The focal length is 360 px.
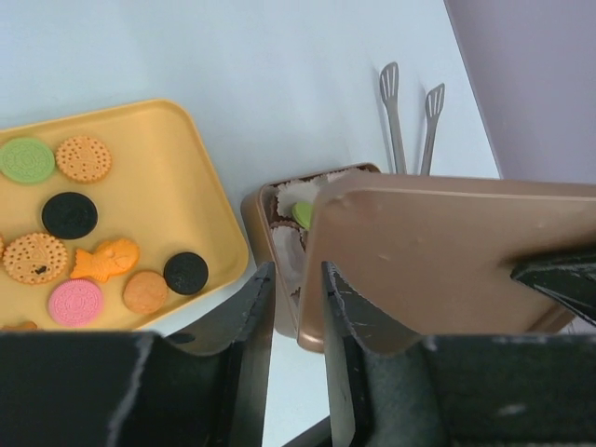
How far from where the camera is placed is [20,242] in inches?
12.71

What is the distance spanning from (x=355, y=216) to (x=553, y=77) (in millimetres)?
698

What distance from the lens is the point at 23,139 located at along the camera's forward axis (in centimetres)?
33.5

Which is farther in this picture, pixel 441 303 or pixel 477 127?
pixel 477 127

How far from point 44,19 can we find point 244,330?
44.7 cm

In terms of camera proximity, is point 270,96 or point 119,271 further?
point 270,96

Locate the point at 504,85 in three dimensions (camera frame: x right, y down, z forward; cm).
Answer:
(40.8, -28.4, 72.4)

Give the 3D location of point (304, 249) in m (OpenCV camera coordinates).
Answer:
(0.003, 0.027, 0.443)

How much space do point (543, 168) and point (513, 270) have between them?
623 mm

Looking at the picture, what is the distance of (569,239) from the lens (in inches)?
7.68

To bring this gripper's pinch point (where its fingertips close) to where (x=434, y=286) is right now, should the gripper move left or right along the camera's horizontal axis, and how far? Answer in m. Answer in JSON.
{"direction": "right", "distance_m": 0.083}

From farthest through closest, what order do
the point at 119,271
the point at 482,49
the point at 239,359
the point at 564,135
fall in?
the point at 482,49 > the point at 564,135 > the point at 119,271 > the point at 239,359

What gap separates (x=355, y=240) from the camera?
0.614 feet

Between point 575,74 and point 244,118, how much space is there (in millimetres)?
589

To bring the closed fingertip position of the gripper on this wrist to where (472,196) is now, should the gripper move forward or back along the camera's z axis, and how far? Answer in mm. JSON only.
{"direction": "forward", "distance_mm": 20}

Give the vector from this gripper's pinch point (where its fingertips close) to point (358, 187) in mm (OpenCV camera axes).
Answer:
(27, -35, 14)

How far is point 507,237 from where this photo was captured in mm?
192

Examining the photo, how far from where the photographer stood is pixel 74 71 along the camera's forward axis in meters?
0.374

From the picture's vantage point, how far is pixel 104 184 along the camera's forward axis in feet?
1.211

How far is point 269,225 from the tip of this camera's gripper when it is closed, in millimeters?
287

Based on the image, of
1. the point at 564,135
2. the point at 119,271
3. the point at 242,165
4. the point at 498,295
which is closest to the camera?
the point at 498,295

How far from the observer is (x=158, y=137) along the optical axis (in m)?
0.402

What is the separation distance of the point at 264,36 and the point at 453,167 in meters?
0.384

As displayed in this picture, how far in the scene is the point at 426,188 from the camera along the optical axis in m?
0.167

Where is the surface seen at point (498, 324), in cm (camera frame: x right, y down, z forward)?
(14.1, 7.0, 25.7)

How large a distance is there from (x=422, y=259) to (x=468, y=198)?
4.6cm

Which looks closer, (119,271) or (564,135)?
(119,271)
